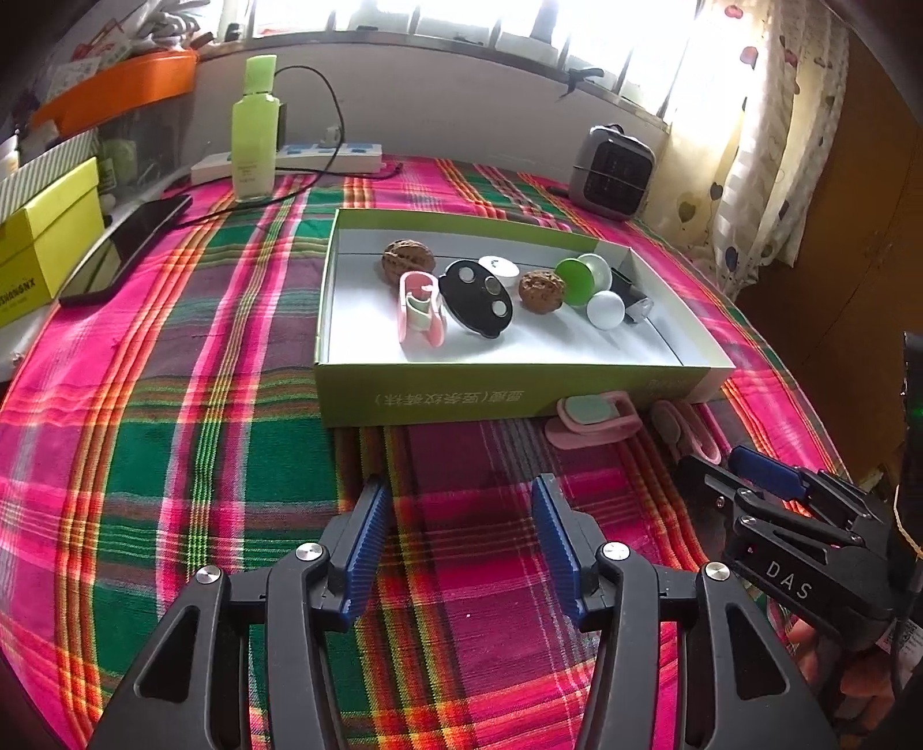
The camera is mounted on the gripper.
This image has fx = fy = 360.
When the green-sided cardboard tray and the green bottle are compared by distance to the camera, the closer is the green-sided cardboard tray.
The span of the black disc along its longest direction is 0.046 m.
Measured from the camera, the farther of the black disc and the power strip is the power strip.
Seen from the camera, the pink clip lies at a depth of 0.179 m.
